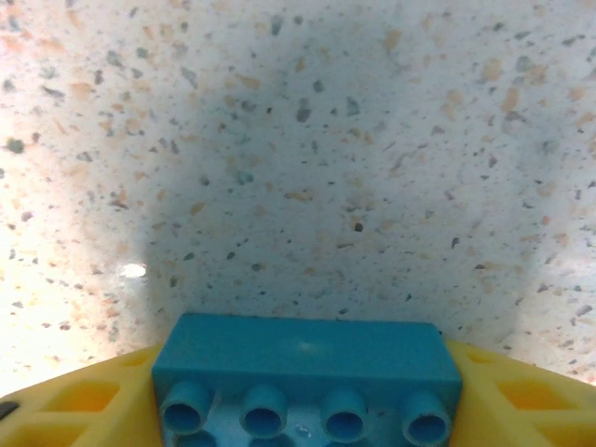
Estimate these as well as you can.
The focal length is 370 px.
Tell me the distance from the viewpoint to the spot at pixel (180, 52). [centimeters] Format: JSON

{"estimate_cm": 7}

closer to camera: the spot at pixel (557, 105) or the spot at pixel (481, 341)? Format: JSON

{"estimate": "spot at pixel (557, 105)"}

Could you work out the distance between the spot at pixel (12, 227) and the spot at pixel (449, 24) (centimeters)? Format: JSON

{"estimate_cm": 10}

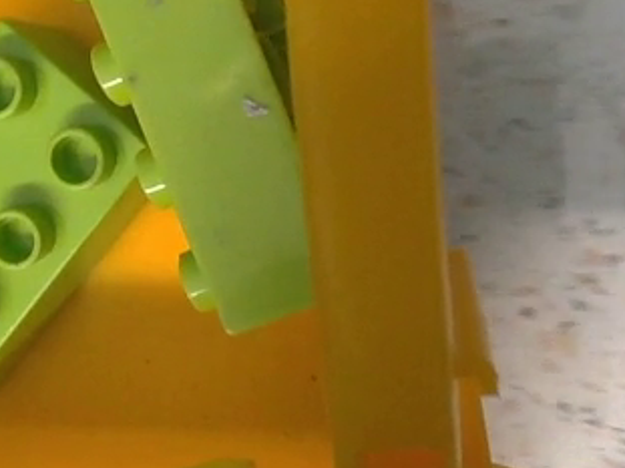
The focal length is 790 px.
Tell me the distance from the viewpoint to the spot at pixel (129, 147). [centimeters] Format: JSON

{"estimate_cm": 12}

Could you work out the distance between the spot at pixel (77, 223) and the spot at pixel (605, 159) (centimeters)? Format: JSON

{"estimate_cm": 9}

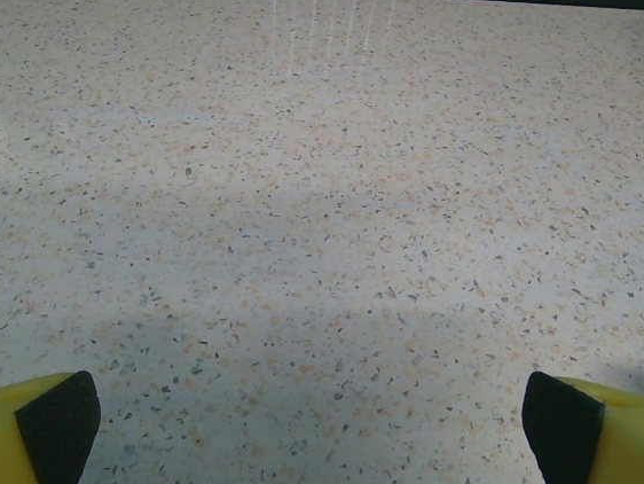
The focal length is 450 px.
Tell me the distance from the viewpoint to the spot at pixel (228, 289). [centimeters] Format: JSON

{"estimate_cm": 19}

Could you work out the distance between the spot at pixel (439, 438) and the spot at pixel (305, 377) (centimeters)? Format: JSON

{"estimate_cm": 5}

